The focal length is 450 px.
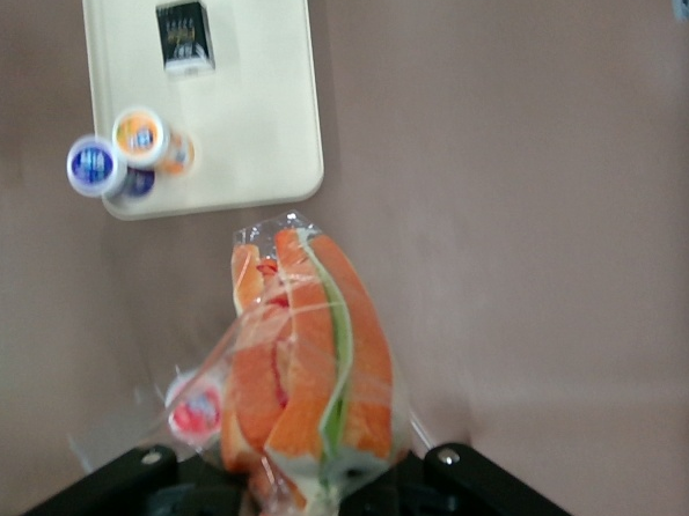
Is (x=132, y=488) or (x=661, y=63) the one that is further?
(x=661, y=63)

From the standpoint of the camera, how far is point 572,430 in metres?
0.51

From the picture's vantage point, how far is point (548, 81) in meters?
0.50

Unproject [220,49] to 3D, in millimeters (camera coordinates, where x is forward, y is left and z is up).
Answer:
(523, 146, 247)

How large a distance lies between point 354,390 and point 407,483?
0.02m

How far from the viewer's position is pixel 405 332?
1.694ft

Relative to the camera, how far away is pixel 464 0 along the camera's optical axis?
0.51 m

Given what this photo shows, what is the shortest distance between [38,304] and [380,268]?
41.9 cm

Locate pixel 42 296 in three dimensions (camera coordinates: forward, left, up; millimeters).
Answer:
(544, 369, -47)

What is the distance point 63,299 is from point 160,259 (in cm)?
13.2

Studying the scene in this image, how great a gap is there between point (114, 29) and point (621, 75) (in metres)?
0.60

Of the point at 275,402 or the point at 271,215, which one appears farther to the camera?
the point at 271,215

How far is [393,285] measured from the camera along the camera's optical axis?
51.7cm

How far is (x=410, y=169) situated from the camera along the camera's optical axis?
514mm

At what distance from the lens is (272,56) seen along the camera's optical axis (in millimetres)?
519

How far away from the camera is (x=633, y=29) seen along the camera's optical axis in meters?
0.50

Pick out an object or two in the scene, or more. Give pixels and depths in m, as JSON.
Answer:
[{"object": "tray", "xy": [262, 115], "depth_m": 0.521}, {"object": "sandwich", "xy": [309, 346], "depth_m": 0.120}]
